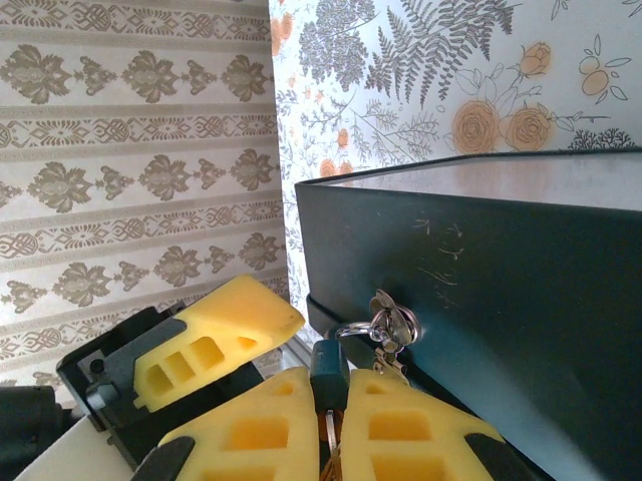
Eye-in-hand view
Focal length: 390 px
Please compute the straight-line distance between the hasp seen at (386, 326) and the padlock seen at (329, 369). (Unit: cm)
About 6.6 centimeters

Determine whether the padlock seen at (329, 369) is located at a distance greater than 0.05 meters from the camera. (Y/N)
Y

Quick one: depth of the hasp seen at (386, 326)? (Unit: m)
About 0.147 meters

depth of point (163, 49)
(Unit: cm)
About 54.9 centimeters

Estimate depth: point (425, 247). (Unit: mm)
About 132 millimeters

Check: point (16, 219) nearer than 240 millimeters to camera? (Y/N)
N

